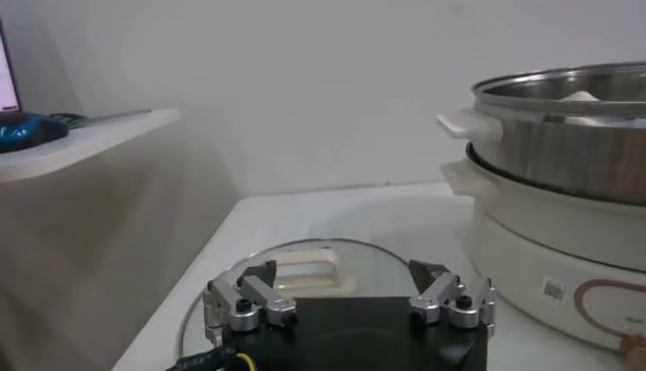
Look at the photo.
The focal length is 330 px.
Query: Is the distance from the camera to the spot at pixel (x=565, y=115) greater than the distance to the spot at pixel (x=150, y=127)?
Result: no
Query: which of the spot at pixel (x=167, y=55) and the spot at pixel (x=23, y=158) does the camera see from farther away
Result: spot at pixel (x=167, y=55)
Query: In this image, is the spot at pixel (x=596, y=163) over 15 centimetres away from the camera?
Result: yes
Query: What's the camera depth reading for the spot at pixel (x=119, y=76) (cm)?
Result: 65.2
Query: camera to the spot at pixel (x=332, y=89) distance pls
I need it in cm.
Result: 63.6
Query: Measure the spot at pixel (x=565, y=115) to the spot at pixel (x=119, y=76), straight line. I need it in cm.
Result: 73.5
